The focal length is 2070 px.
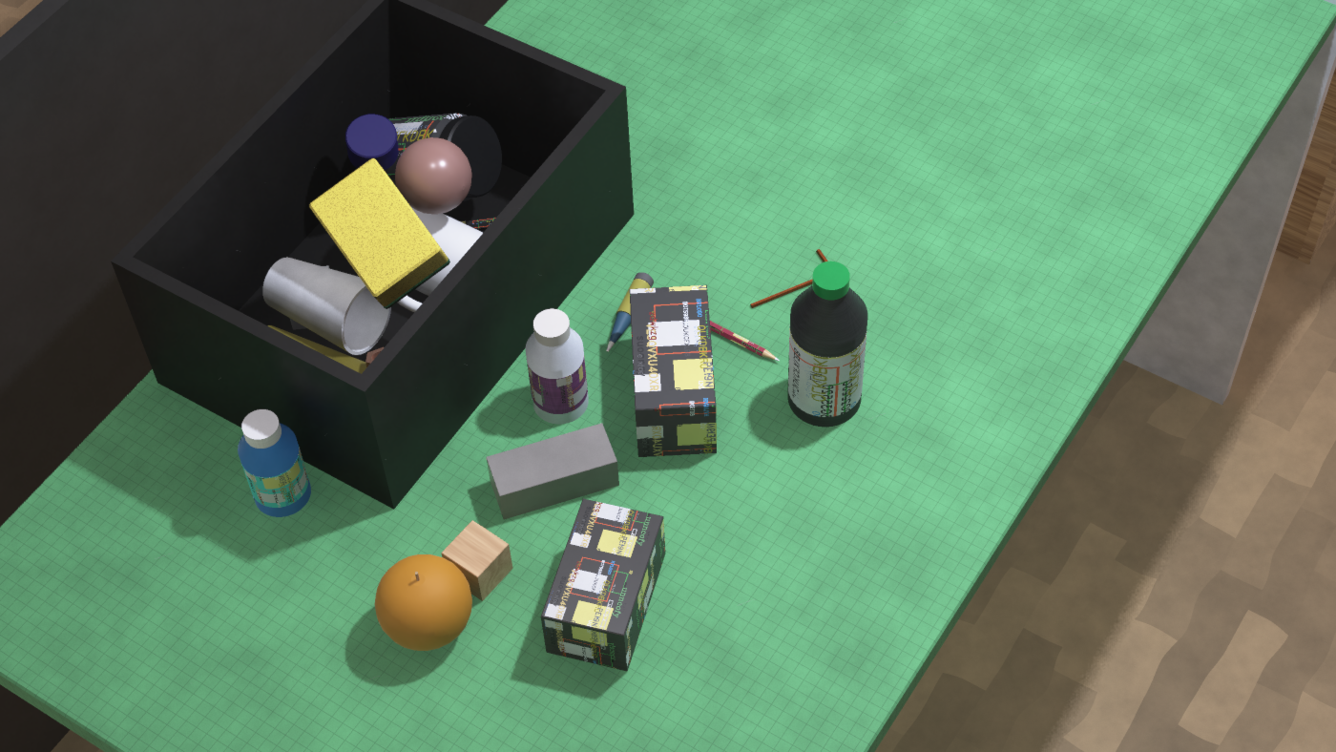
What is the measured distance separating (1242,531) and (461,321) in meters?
1.200

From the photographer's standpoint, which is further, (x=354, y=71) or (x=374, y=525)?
(x=354, y=71)

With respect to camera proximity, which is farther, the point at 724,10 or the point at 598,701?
the point at 724,10

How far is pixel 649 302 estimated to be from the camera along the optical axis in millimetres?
1781

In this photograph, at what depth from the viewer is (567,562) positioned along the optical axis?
1642 millimetres

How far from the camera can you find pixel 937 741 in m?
2.351

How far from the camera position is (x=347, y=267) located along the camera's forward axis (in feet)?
6.239

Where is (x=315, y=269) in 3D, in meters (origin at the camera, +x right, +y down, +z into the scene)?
(-0.304, -0.092, 1.783)

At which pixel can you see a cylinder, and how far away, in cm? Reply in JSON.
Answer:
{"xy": [372, 140], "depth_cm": 183.8}

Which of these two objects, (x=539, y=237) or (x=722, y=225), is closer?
(x=539, y=237)

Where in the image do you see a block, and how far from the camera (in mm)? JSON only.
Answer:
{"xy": [553, 470], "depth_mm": 1722}

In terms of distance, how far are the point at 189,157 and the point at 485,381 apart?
505mm

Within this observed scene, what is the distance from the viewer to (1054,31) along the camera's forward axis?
2.061 meters

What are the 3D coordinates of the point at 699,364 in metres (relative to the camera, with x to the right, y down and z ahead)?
(0.026, -0.010, 1.740)

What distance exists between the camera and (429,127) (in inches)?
73.03

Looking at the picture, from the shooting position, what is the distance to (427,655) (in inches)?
65.52

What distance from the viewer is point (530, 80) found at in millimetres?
1847

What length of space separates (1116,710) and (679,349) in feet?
2.933

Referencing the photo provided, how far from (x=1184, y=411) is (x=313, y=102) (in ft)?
4.171
